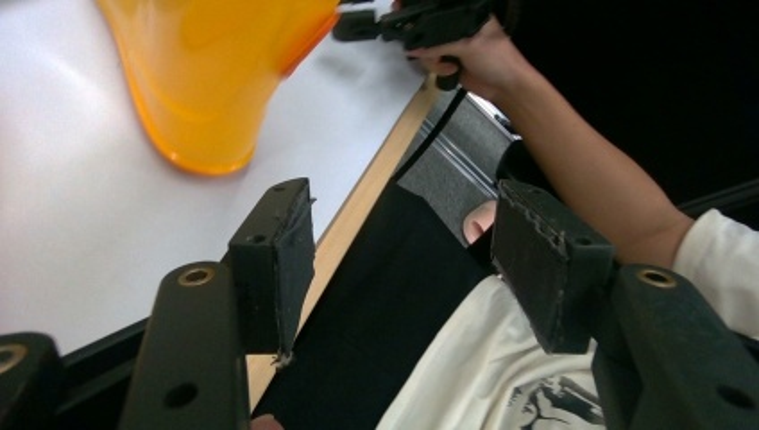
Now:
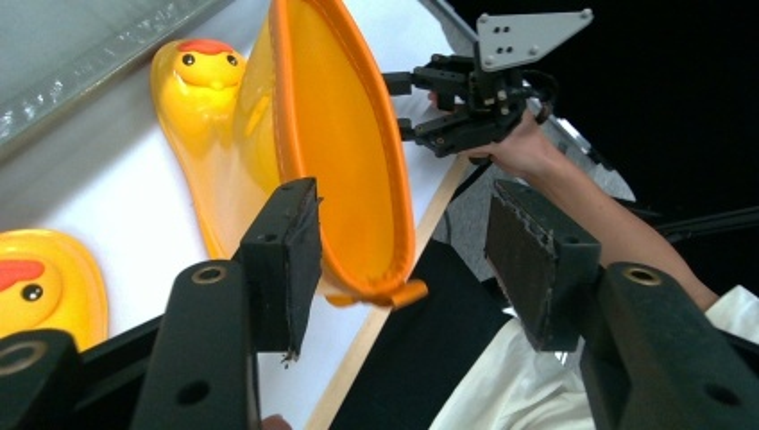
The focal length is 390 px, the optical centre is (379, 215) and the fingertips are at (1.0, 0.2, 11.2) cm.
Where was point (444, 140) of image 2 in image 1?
[413, 25]
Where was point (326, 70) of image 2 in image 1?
out of view
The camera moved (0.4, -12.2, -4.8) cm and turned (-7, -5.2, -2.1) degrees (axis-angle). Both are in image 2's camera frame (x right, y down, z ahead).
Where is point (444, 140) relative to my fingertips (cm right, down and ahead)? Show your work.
Same point in image 1: (413, 25)
Lens distortion: small
Without the rotation = (413, 25) rotated by (7, 5.2, 2.1) degrees = (461, -39)
Shift in y = -39 - 140 = -179 px
Pixels from centre = -39 - 215 = -254 px
Depth = (focal length * move down - pixels from centre * move ahead) / shift = (390 * (-12.2) - (-254) * (-4.8)) / (-179) = (-4758 - 1219.2) / (-179) = -5977.2 / (-179) = 33.4 cm
Right of the camera = (x - centre x) * depth / focal length = (444 - 379) * 33.4 / 390 = 5.6 cm
Down from the camera = (y - centre y) * depth / focal length = (140 - 215) * 33.4 / 390 = -6.4 cm
From the fingertips = (right, down, depth) - fingertips = (5.6, -6.4, 33.4) - (1.0, 0.2, 11.2) = (4.6, -6.6, 22.2) cm
Between the fingers? no
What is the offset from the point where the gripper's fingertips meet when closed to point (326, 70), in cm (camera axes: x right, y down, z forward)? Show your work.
Same point in image 1: out of view, so can't triangulate
Depth ~ 17.7 cm
Right of the camera = (x - centre x) * depth / focal length = (326 - 379) * 17.7 / 390 = -2.4 cm
Down from the camera = (y - centre y) * depth / focal length = (70 - 215) * 17.7 / 390 = -6.6 cm
From the fingertips = (right, down, depth) - fingertips = (-2.4, -6.6, 17.7) - (1.0, 0.2, 11.2) = (-3.4, -6.8, 6.5) cm
Between the fingers? no
